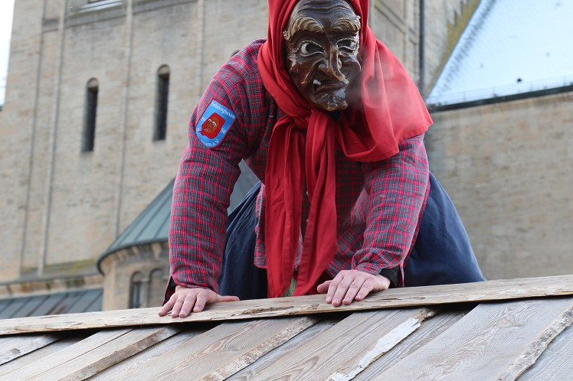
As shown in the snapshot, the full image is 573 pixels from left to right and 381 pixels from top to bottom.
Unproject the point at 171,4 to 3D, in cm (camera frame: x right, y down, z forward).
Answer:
(-222, -361, 2246)

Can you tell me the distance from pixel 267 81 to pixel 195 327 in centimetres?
92

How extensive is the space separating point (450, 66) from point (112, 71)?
6.68 metres

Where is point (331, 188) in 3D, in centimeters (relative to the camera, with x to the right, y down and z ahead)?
(15, -1, 399)

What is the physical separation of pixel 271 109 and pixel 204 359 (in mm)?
1256

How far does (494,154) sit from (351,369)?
18.8m

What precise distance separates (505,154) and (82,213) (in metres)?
8.07

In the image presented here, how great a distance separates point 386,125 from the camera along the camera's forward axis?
12.6 ft

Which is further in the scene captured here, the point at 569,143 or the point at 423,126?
the point at 569,143

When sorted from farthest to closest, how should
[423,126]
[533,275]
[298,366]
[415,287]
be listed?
[533,275] > [423,126] > [415,287] > [298,366]

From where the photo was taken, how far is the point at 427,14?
74.6 ft

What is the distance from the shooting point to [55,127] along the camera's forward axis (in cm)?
2308

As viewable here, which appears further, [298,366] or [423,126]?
[423,126]

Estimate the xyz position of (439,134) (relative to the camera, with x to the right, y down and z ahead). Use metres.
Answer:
(2.86, -1.06, 21.67)

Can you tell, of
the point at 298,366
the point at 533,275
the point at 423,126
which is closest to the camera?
the point at 298,366

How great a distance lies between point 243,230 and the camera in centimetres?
440

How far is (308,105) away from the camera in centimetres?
395

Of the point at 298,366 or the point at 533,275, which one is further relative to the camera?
the point at 533,275

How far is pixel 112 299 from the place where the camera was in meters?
18.5

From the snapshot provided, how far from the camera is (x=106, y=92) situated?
22.6 meters

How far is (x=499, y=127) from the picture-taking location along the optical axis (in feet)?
69.4

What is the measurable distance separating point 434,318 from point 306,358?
39 cm

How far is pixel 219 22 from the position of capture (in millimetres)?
21632
